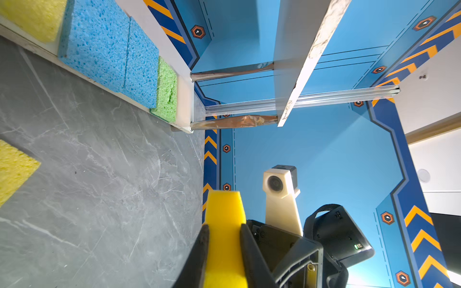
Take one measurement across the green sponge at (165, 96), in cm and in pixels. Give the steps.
Real size ≈ 12.0 cm
Edge pixels: (162, 118), (170, 67)
Size in pixels = √((170 - 162)² + (118 - 67)²) = 52 px
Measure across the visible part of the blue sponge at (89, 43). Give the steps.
Real size ≈ 8.8 cm
Edge pixels: (60, 41), (127, 47)
Size in pixels = √((127 - 60)² + (47 - 41)²) = 67 px
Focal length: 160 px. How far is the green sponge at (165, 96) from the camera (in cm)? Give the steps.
Depth = focal length · real size / size in pixels = 160 · 12.0 / 52 = 36.9 cm
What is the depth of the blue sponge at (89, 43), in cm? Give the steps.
Depth = focal length · real size / size in pixels = 160 · 8.8 / 67 = 21.0 cm
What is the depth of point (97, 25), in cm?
20.8
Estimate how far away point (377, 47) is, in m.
0.57
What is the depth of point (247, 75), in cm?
70.2
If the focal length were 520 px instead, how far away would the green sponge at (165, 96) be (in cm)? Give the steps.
Depth = focal length · real size / size in pixels = 520 · 12.0 / 52 = 120.0 cm
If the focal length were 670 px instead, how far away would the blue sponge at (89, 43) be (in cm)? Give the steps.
Depth = focal length · real size / size in pixels = 670 · 8.8 / 67 = 88.0 cm
